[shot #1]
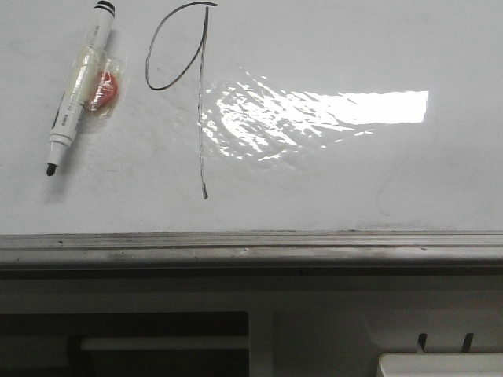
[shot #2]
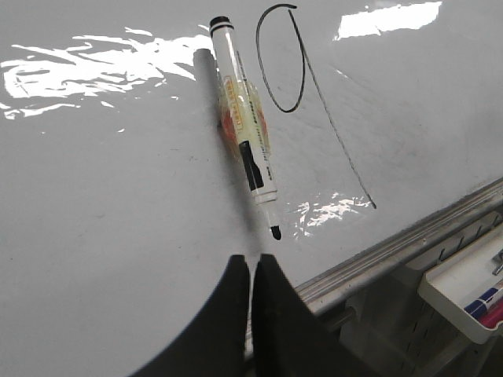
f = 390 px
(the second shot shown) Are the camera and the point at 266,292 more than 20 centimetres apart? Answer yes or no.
No.

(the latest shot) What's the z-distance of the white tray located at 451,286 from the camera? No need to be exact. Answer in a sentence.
The camera sees the white tray located at 451,286 at a depth of 45 centimetres.

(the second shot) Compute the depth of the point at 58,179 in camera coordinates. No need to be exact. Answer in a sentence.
The distance from the camera to the point at 58,179 is 19 centimetres.

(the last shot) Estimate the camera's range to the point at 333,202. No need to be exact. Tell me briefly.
The point at 333,202 is at a depth of 26 centimetres.

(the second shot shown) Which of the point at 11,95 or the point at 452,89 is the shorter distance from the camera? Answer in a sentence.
Between the point at 11,95 and the point at 452,89, the one more in the foreground is the point at 11,95.

